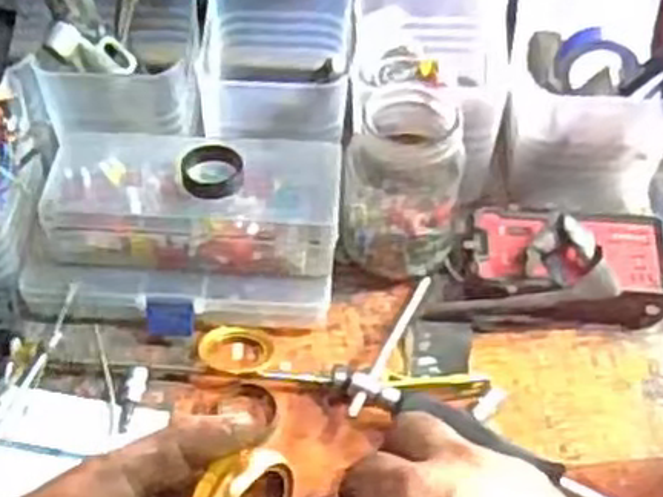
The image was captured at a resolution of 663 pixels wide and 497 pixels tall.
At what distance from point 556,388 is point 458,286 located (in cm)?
8.0

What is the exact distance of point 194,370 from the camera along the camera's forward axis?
552 mm

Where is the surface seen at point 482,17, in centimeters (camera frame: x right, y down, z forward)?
(8.9, -13.7, 62.9)

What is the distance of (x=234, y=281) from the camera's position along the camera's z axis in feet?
1.87

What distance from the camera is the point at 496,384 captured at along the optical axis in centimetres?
55.9

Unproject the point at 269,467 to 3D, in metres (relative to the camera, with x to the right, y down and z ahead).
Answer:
(-0.022, 0.077, 0.363)

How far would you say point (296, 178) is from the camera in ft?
1.95

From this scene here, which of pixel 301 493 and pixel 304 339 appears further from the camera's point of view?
pixel 304 339

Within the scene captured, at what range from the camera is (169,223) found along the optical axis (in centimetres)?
56.4

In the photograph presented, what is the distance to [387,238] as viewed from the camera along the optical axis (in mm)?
569

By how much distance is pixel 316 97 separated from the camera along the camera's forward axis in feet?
1.87

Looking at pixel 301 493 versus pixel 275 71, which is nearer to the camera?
pixel 301 493

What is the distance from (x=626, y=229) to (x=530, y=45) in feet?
0.42

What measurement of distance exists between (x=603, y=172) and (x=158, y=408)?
0.935 ft

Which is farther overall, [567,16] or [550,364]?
[567,16]

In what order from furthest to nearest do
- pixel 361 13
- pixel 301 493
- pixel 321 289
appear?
pixel 361 13 > pixel 321 289 > pixel 301 493

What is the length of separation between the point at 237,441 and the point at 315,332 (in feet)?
0.69

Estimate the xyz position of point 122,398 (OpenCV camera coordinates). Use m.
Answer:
(-0.110, 0.079, 0.537)

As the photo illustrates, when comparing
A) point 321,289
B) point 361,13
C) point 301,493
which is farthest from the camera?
point 361,13

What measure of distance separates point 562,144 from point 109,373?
0.28 m

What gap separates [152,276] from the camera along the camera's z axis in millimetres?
564

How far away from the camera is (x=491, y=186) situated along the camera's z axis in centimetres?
64.1

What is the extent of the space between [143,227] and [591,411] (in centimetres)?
25.5
